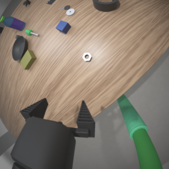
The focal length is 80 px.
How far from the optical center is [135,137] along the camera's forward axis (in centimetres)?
23.8

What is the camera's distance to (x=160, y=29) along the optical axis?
0.613ft

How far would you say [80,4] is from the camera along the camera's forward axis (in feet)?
0.80

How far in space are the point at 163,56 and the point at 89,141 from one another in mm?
1884

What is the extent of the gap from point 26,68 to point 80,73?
0.26 meters

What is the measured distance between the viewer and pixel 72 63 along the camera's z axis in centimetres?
29.4

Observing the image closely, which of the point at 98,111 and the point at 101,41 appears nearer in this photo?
the point at 101,41

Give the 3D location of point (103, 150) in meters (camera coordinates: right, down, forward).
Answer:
(0.333, 1.315, 1.295)

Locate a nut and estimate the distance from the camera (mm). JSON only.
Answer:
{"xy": [85, 55], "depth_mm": 270}

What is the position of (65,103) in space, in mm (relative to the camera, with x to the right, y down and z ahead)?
(-75, 78, 330)

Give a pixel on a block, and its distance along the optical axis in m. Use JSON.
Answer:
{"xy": [28, 59], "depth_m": 0.303}

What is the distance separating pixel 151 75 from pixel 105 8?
1.09 meters

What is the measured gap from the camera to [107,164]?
54.38 inches

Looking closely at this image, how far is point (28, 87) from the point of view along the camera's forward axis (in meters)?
0.37

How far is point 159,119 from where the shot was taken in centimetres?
94.5

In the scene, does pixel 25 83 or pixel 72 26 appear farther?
pixel 25 83

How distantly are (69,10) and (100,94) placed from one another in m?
0.36

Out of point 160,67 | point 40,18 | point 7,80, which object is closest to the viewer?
point 40,18

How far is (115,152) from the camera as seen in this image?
4.096 feet

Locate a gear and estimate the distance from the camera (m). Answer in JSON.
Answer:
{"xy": [70, 12], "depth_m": 0.251}

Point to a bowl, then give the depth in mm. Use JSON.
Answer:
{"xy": [19, 48], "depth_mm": 344}

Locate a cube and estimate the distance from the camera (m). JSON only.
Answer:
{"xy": [63, 26], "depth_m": 0.242}

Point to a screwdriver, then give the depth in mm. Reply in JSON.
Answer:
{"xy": [30, 32], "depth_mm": 296}
